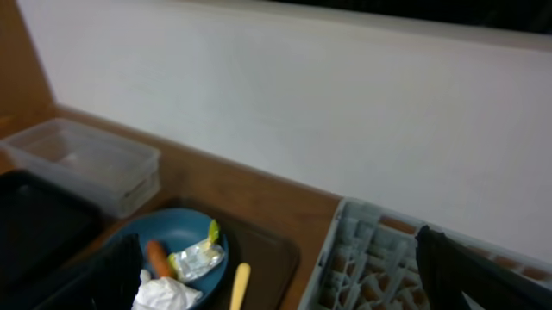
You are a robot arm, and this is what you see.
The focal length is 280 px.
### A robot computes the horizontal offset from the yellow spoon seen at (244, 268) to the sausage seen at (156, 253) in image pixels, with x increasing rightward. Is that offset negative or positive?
negative

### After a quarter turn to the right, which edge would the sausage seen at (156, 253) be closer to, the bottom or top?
top

